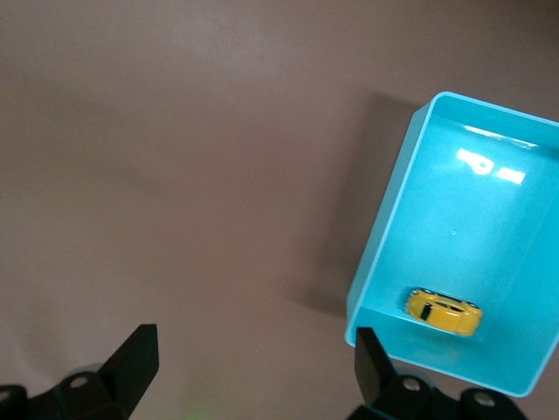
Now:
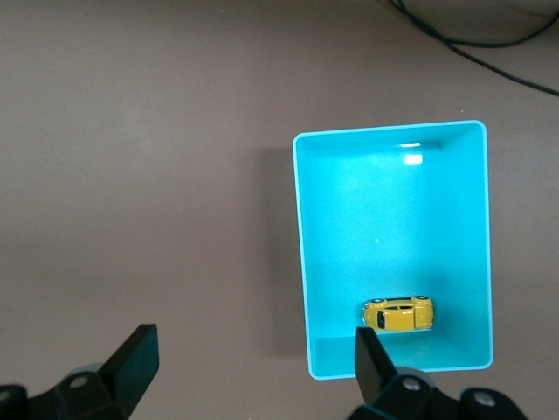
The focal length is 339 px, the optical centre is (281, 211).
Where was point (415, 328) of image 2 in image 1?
[455, 331]
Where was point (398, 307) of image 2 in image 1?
[448, 306]
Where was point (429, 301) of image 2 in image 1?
[479, 311]
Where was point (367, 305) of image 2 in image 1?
[416, 292]
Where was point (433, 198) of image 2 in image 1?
[533, 212]
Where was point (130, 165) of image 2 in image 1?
[231, 58]
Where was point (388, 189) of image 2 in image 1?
[490, 185]
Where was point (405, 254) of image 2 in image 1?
[476, 257]
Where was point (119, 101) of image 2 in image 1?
out of view
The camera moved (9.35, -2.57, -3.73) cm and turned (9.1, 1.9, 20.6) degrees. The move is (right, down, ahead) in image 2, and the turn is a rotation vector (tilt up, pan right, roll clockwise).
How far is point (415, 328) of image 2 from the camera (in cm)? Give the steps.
In image 1: (455, 331)
Lens distortion: small
Without the rotation = (455, 331) rotated by (-9.1, -1.9, -20.6) degrees = (492, 320)
Parallax in x = 492 - 415 = 77 px
Pixels from centre = 492 - 281 = 211 px
Depth = (focal length * move right - pixels from centre * move ahead) / parallax = (339 * 9.35 - 211 * (-3.73)) / 77 = (3169.65 - (-787.03)) / 77 = 3956.68 / 77 = 51.4 cm
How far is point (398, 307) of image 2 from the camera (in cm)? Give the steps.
In image 1: (448, 306)
Lens distortion: small
Without the rotation = (448, 306) rotated by (-9.1, -1.9, -20.6) degrees = (474, 297)
Parallax in x = 474 - 398 = 76 px
Pixels from centre = 474 - 281 = 193 px
Depth = (focal length * move right - pixels from centre * move ahead) / parallax = (339 * 9.35 - 193 * (-3.73)) / 76 = (3169.65 - (-719.89)) / 76 = 3889.54 / 76 = 51.2 cm
